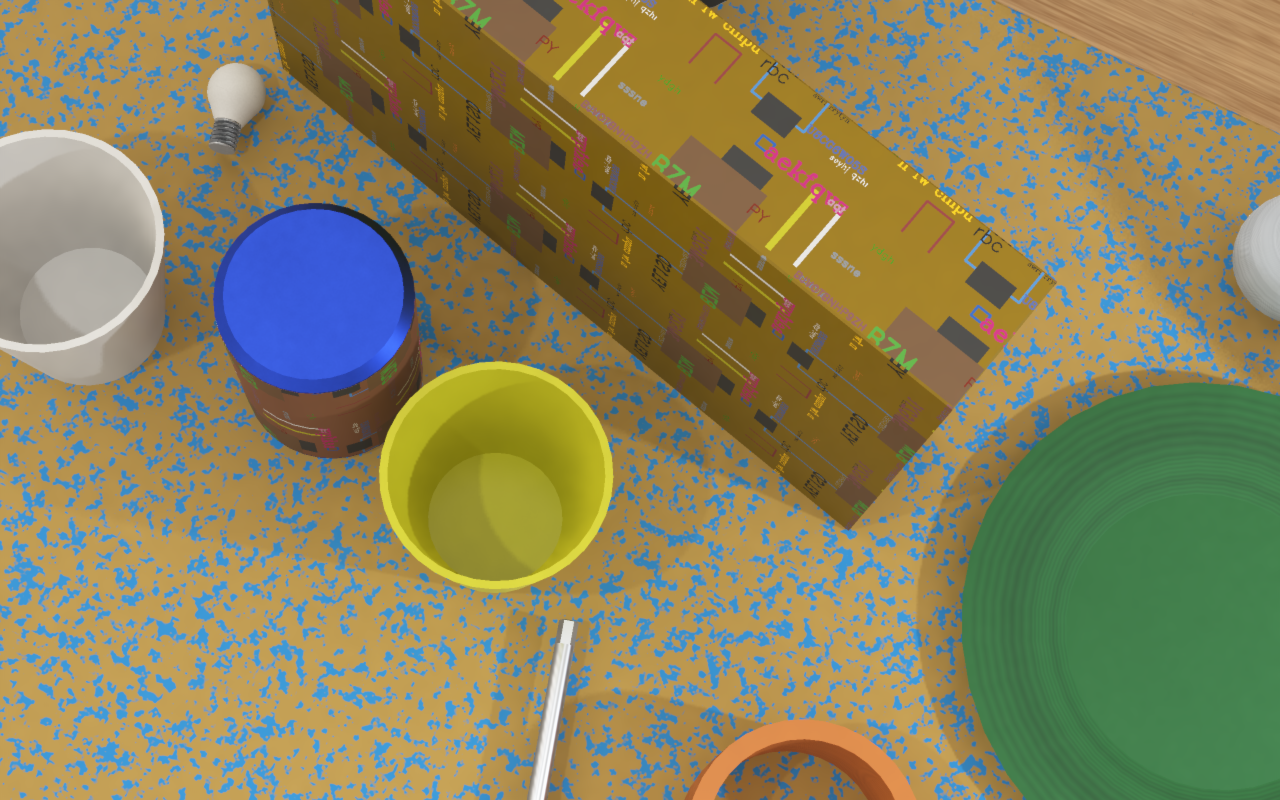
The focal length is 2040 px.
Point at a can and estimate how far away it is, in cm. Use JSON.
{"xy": [320, 327], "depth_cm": 74.8}
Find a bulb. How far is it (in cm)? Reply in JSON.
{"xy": [233, 103], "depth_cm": 86.3}
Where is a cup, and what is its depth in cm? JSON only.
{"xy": [496, 475], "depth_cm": 84.7}
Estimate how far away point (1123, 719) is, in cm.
83.9
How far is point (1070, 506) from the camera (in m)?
0.85
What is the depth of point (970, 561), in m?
0.84
